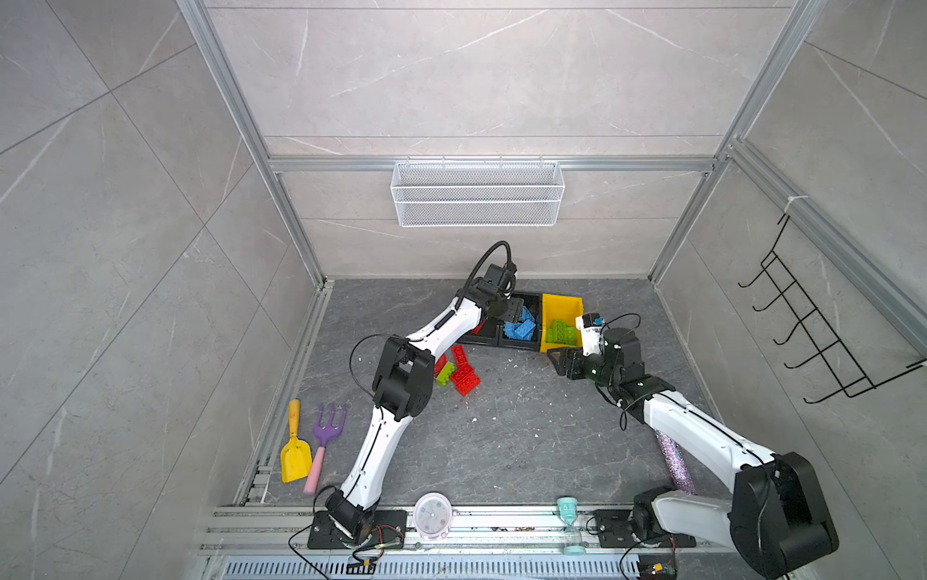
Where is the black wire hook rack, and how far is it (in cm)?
(814, 322), 70.6 cm
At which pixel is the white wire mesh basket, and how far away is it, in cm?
(420, 192), 91.9 cm
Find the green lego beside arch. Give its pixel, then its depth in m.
(447, 370), 0.971 m
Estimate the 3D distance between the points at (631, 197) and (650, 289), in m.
0.35
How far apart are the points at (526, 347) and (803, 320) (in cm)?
59.9
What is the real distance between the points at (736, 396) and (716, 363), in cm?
10.0
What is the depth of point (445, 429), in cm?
89.4
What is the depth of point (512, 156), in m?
0.93
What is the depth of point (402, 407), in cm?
60.8
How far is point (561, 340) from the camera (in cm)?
102.7
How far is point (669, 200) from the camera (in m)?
1.04
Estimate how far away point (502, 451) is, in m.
0.86
